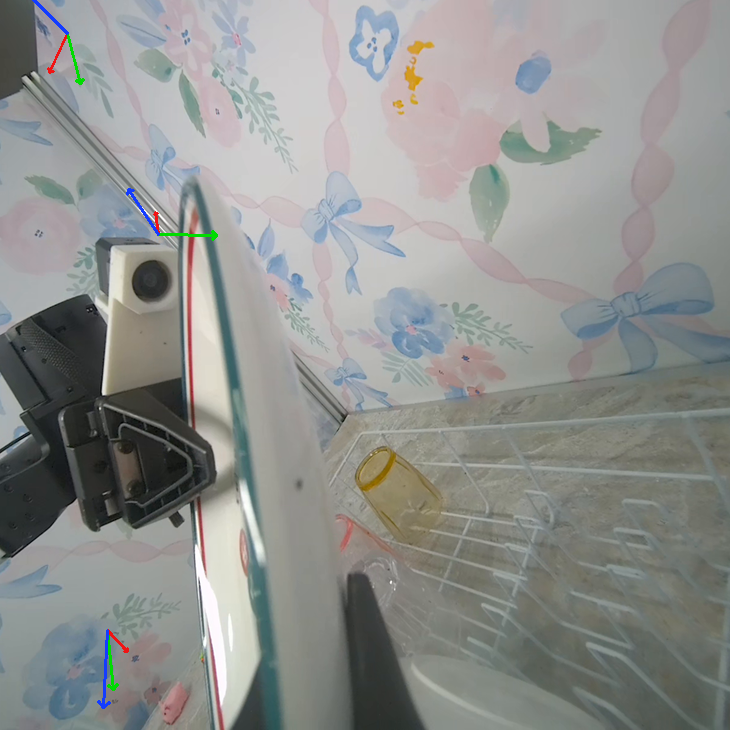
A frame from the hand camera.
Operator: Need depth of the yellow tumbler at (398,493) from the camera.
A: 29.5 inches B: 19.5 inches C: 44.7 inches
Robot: B
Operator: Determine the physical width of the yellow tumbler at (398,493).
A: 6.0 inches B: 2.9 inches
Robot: B
